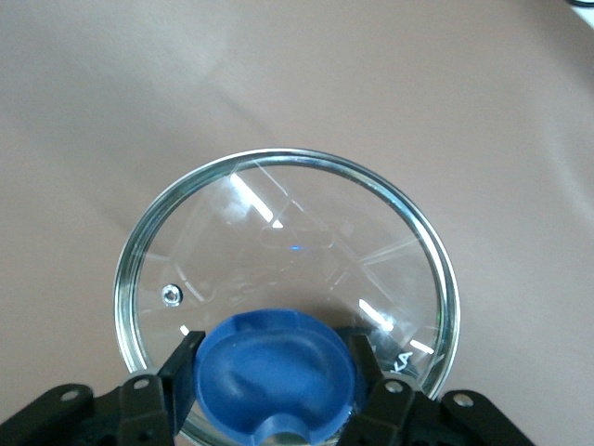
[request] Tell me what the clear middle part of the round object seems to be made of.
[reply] Transparent glass
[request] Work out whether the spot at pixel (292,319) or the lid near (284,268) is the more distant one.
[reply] The lid near (284,268).
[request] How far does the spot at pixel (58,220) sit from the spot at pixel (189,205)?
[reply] 15.8 cm.
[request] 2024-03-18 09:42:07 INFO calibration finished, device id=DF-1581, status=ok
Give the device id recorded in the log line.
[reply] The device id is DF-1581.
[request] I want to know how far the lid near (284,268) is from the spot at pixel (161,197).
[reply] 22.4 cm.
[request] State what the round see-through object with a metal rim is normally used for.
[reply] It is normally used to cover a pot or pan during cooking.
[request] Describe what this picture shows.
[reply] A clear pot lid with a metal rim lies on a plain beige-grey surface, with a blue rounded object and black gripper parts in front of it.
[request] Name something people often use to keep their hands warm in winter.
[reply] Gloves or mittens
